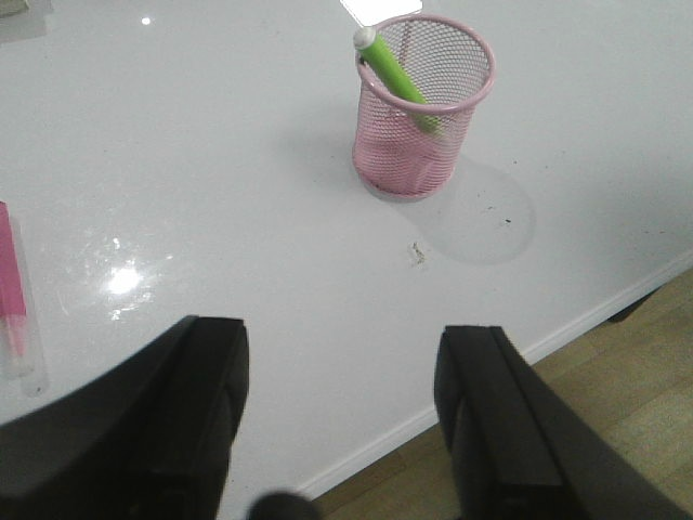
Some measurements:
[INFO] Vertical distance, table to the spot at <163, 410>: 24.0 centimeters
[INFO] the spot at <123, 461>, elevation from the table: 24.6 centimeters
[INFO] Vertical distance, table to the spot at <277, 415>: 0.0 centimeters
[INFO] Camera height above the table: 32.8 centimeters
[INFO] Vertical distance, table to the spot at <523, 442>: 24.5 centimeters
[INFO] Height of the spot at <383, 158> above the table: 3.8 centimeters
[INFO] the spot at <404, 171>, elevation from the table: 3.1 centimeters
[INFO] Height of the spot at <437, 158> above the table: 4.5 centimeters
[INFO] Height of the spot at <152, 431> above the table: 24.2 centimeters
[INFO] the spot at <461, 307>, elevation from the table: 0.0 centimeters
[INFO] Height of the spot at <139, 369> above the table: 23.9 centimeters
